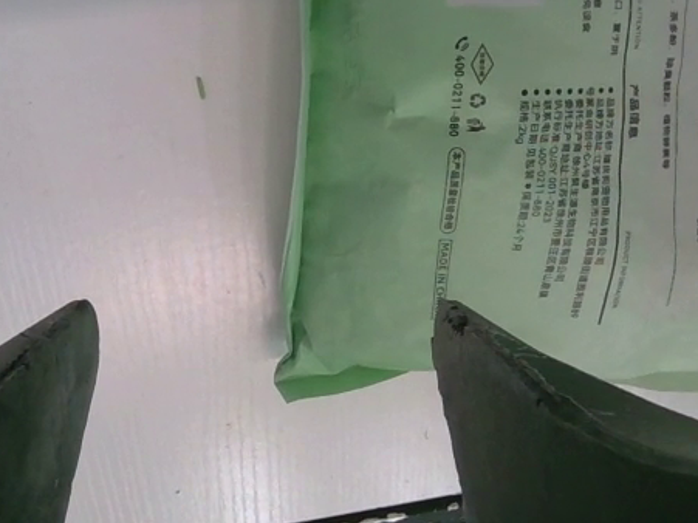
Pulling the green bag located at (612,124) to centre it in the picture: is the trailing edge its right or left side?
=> Right
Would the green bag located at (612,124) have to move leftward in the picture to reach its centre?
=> Yes
